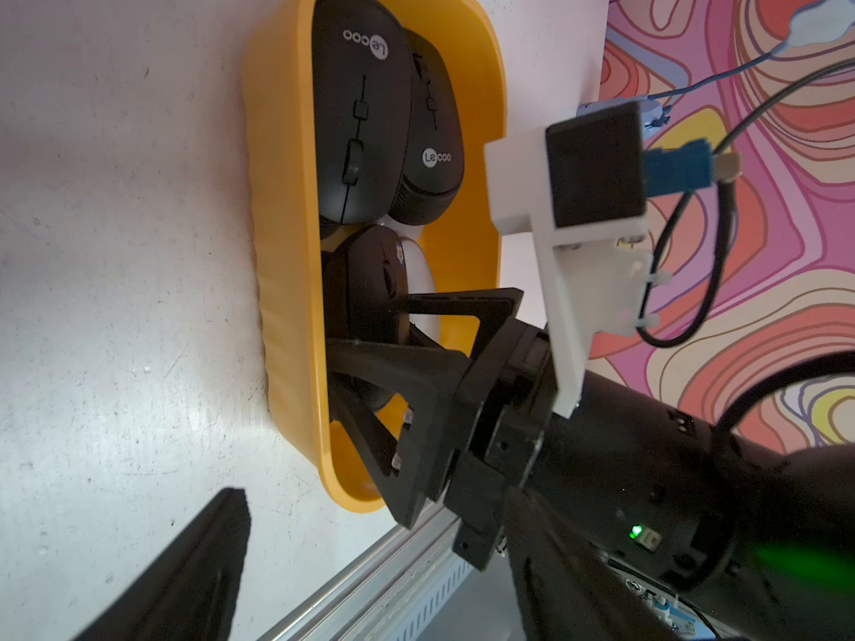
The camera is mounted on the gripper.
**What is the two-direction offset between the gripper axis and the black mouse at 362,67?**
In the end effector's frame, pointing the fingers straight at the black mouse at 362,67 calls for a shift of 4 millimetres to the left and 96 millimetres up.

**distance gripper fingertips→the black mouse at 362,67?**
The distance from the fingertips to the black mouse at 362,67 is 150 millimetres.

